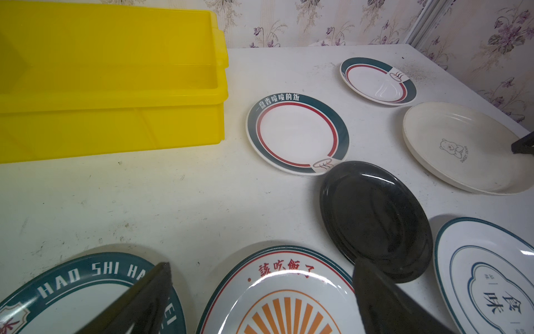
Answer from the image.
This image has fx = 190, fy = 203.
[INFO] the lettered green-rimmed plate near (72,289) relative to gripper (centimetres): left: 18.0, then down: 9.0, then forward: 5.0
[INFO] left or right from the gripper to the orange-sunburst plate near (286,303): right
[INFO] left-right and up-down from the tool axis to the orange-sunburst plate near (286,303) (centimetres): right: 2.5, then down: 12.0
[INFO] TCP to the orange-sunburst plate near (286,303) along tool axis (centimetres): 5.2
